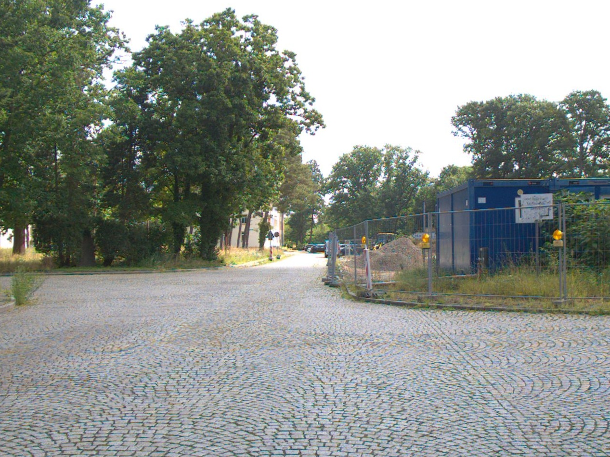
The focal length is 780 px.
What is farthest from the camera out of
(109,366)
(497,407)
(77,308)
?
(77,308)

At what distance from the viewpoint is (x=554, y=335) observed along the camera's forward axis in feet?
39.8

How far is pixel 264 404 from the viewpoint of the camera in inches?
288

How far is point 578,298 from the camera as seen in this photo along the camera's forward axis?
672 inches

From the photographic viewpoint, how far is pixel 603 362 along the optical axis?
31.5 ft

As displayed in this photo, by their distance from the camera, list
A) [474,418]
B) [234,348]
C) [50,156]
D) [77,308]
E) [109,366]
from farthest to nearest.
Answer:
[50,156] → [77,308] → [234,348] → [109,366] → [474,418]

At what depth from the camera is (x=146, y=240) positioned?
52986 millimetres

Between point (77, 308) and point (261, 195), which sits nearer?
point (77, 308)

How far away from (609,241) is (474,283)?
3.60 metres

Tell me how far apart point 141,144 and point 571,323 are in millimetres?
42931

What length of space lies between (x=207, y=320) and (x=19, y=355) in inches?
190

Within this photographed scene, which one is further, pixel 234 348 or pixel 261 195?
pixel 261 195

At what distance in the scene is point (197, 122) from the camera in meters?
56.8

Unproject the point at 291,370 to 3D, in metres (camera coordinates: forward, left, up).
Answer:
(9.41, 0.16, -1.64)

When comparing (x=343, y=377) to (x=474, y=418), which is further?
(x=343, y=377)

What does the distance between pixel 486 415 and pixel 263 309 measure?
10947mm

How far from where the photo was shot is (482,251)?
21041 millimetres

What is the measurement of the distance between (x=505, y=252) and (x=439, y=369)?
43.6ft

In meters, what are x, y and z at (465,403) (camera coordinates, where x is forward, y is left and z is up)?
(7.48, -1.56, -1.62)

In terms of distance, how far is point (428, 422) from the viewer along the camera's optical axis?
6755 millimetres

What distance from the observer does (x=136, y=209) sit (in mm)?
52504

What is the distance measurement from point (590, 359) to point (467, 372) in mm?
1915

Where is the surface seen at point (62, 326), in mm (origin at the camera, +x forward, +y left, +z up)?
(14665, 4526, -1752)
